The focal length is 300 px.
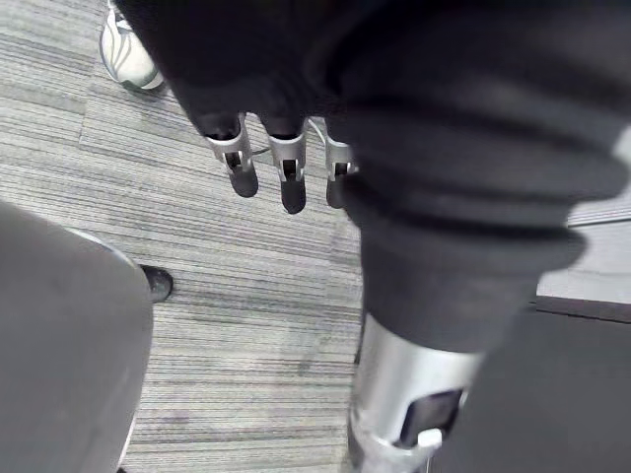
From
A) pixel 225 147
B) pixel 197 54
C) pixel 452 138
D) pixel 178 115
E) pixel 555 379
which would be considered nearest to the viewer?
pixel 452 138

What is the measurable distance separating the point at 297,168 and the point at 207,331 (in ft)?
1.566

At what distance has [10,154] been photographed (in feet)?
1.471

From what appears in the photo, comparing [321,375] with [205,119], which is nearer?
[205,119]

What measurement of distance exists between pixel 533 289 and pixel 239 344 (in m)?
0.584

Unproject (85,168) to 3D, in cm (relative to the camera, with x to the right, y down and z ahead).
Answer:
(-38.5, -12.4, 48.3)

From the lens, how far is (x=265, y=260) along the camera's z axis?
1.928 ft

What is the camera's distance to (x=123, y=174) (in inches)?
19.75

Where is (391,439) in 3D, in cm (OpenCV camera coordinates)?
(1.9, 5.4, 8.4)

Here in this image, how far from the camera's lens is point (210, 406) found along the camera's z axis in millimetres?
564

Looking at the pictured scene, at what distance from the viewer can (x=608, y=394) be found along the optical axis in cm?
26.0

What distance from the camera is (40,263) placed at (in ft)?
0.432

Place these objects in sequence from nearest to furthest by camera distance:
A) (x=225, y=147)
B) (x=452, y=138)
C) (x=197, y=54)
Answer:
(x=452, y=138) < (x=197, y=54) < (x=225, y=147)

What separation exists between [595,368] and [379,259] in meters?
0.333

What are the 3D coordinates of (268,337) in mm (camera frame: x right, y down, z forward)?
(-110, 183, 595)

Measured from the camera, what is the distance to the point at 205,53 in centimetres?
7.4

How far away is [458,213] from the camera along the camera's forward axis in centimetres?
5.5

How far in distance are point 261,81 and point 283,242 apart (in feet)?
1.705

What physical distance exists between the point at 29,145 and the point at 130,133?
142 mm

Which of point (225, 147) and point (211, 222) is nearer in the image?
point (225, 147)

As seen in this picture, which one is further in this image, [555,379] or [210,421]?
[210,421]

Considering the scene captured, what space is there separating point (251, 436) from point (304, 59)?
2.249ft

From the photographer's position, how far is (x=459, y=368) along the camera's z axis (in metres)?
0.066
